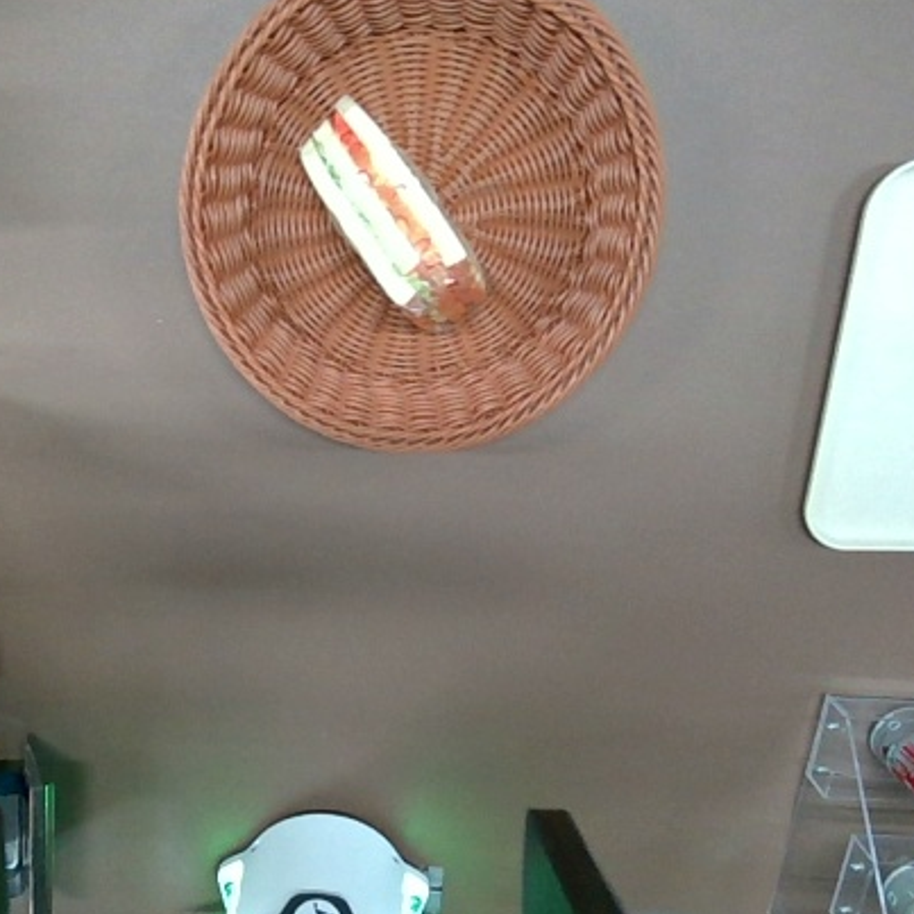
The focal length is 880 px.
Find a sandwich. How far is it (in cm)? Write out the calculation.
Location: (388, 212)
Edges: (322, 121), (457, 314)
Size in the image = sqrt((457 - 322)^2 + (314 - 121)^2) = 236 px
Real size ≈ 14.1 cm
Distance = focal length * real size / size in the image = 880 * 14.1 / 236 = 52.6 cm
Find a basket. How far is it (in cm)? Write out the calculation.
Location: (286, 368)
Edges: (180, 217), (661, 217)
Size in the image = 661 - 180 = 481 px
Real size ≈ 29.2 cm
Distance = focal length * real size / size in the image = 880 * 29.2 / 481 = 53.4 cm
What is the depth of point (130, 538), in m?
0.687
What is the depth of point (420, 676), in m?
0.715
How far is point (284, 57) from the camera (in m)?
0.524
